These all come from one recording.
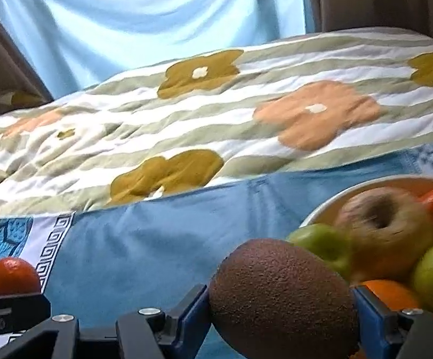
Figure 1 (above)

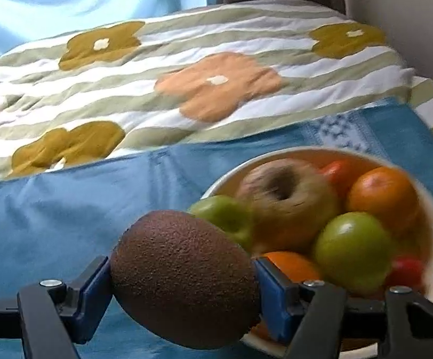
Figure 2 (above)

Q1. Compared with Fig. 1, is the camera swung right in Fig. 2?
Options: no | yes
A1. yes

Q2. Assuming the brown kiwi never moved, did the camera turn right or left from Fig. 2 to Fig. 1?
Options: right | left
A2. left

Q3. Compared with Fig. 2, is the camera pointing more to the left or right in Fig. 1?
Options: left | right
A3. left

